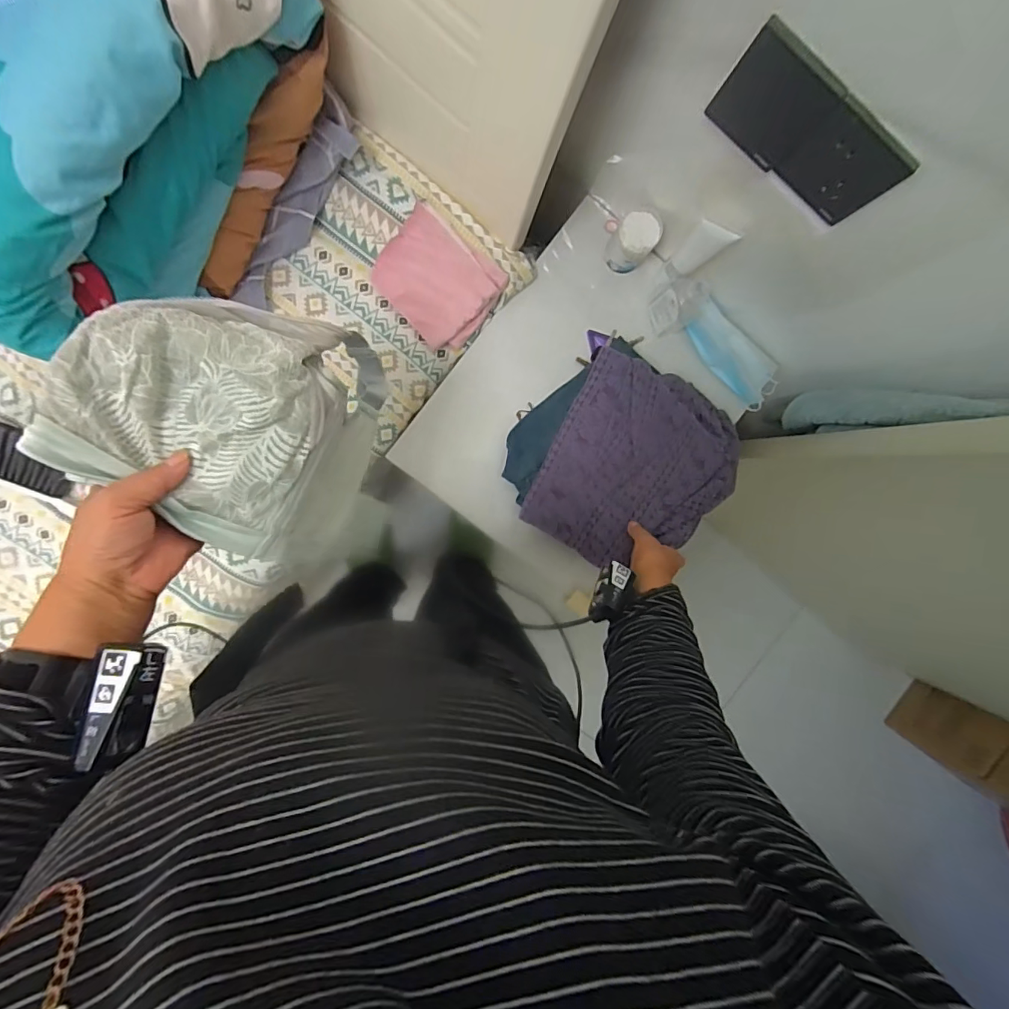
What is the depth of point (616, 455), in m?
0.635
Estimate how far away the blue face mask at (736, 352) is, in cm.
70.9
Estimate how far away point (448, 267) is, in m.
0.631
